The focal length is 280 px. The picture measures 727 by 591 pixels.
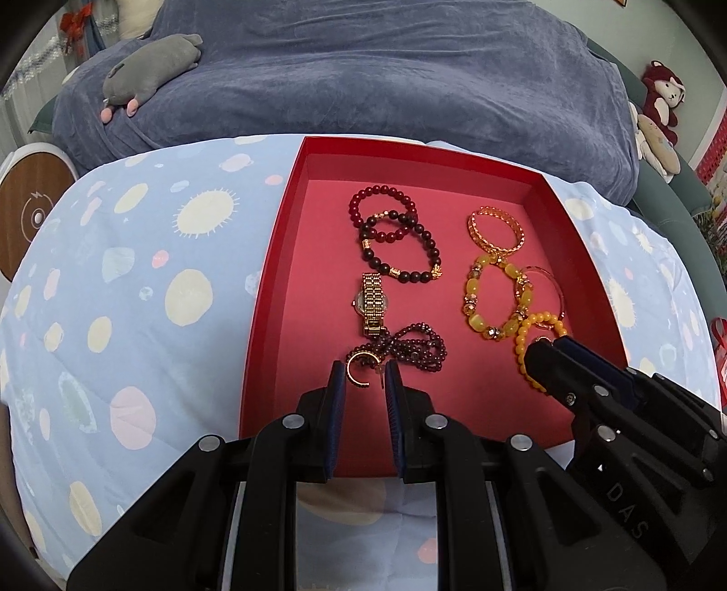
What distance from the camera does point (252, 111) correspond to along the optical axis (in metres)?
0.569

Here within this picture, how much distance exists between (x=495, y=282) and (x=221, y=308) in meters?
0.209

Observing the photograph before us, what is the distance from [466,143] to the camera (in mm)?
652

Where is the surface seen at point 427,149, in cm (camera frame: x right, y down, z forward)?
(5.7, -13.0, 22.2)

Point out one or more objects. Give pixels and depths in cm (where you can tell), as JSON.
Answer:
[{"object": "thin gold hoop earring", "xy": [348, 366]}, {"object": "gold link watch", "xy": [371, 300], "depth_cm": 17.8}, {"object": "shallow red cardboard tray", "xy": [278, 255], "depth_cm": 16.4}]

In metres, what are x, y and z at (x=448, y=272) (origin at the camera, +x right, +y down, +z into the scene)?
(0.066, -0.018, 0.210)

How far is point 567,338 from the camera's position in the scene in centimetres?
11.8

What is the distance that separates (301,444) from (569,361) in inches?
4.34

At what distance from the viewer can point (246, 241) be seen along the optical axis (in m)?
0.211

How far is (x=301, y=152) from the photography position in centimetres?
20.2

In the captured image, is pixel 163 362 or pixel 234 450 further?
pixel 163 362

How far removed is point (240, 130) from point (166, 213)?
1.745ft

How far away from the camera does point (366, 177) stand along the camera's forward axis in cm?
24.8

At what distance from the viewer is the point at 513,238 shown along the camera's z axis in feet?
0.781

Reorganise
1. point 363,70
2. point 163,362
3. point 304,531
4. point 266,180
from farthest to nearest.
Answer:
point 363,70, point 266,180, point 163,362, point 304,531

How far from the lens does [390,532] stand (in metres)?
0.117

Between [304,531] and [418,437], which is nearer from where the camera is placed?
[418,437]

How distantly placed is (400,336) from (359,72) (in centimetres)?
74.7
